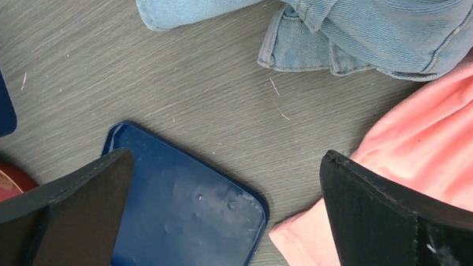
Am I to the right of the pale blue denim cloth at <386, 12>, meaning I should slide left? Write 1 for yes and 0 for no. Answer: 0
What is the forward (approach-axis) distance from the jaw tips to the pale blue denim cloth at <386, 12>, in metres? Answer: Around 0.068 m forward.
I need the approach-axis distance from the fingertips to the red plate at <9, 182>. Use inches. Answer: 5.4 in or so.
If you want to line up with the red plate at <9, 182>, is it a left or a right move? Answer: My answer: left.
